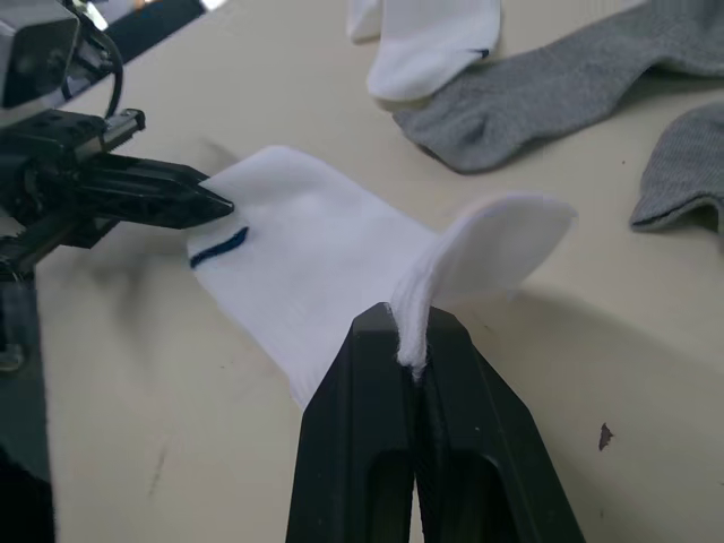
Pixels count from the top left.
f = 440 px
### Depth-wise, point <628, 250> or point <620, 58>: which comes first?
Point <628, 250>.

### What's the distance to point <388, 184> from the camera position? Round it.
23 centimeters.

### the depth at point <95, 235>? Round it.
24 centimeters.

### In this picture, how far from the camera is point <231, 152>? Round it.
31 centimeters.

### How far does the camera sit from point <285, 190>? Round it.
23 centimeters.

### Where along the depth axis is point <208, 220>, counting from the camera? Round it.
23 centimeters.

